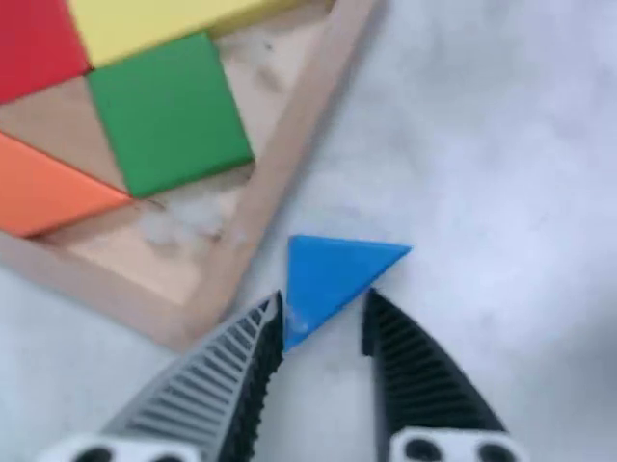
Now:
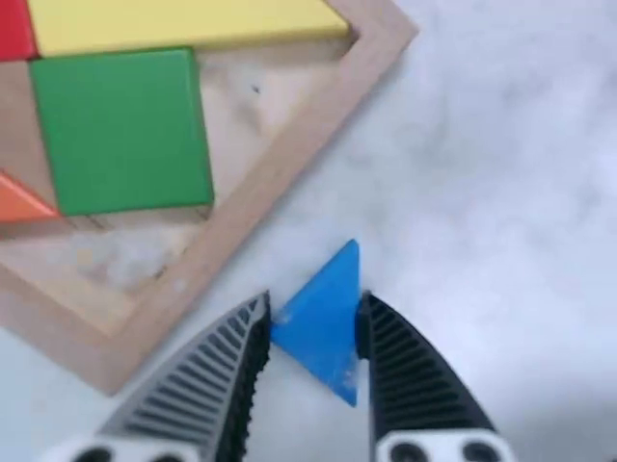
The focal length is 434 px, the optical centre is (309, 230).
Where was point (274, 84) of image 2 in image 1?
[282, 46]
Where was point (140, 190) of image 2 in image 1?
[188, 160]
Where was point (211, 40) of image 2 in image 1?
[224, 21]
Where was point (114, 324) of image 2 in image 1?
[186, 293]
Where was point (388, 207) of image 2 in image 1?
[406, 131]
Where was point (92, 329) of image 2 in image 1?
[168, 300]
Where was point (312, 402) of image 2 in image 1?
hidden
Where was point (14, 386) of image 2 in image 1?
[109, 374]
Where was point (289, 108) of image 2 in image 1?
[299, 63]
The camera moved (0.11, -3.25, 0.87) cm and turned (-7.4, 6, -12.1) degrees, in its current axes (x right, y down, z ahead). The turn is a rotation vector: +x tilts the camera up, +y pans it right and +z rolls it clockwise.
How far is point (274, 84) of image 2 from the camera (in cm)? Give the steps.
Same point in image 1: (282, 46)
Lens distortion: small
With the camera's turn undone = (282, 46) rotated by (7.4, -6, 12.1) degrees = (281, -32)
Disparity in y = -32 - 84 = -116 px
Pixels from centre = -32 - 230 = -262 px
Depth = (focal length * move down - pixels from centre * move ahead) / disparity = (434 * (-3.25) - (-262) * 0.87) / (-116) = (-1410.5 - (-227.94)) / (-116) = -1182.56 / (-116) = 10.2 cm
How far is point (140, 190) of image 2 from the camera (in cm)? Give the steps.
Same point in image 1: (188, 160)
Lens distortion: small
With the camera's turn undone = (188, 160) rotated by (7.4, -6, 12.1) degrees = (158, 67)
Disparity in y = 67 - 190 = -123 px
Pixels from centre = 67 - 230 = -163 px
Depth = (focal length * move down - pixels from centre * move ahead) / disparity = (434 * (-3.25) - (-163) * 0.87) / (-123) = (-1410.5 - (-141.81)) / (-123) = -1268.69 / (-123) = 10.3 cm
